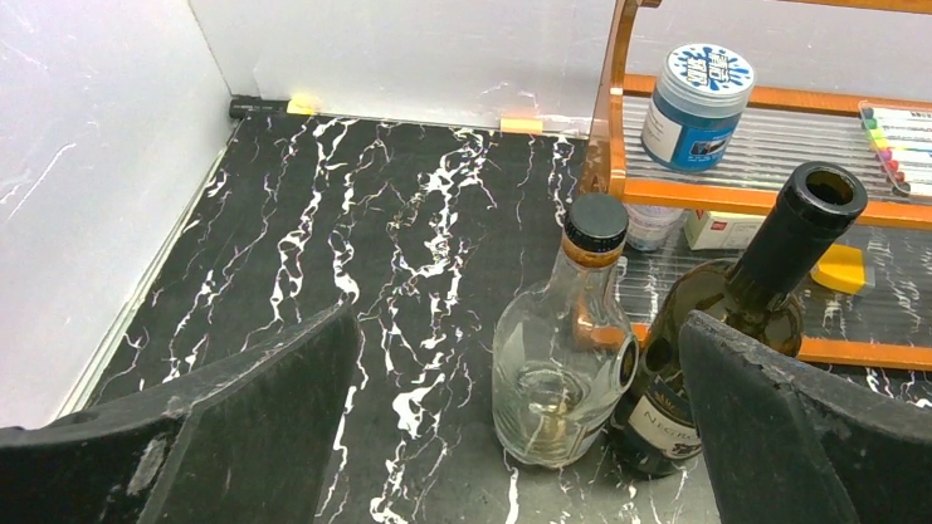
Input: Which direction of camera yaw, right or left, would take the blue-lidded jar farther from the middle of the image?
Output: left
Input: Would the blue-lidded jar have a smaller row number than the dark bottle at (738, 289) in an image array where row 0 is the top?
Output: yes
